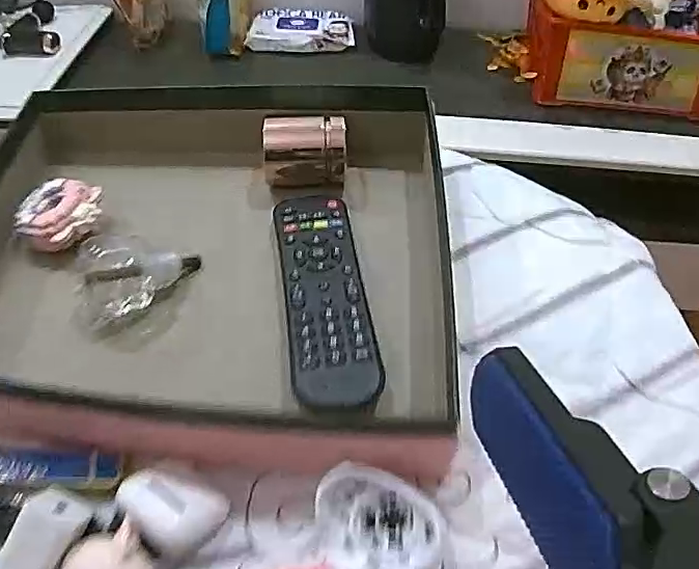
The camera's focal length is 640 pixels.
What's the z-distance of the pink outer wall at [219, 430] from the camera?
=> 26.2cm
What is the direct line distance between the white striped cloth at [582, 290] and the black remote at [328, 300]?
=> 15.0cm
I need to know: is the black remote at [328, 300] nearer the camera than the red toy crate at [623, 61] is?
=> yes
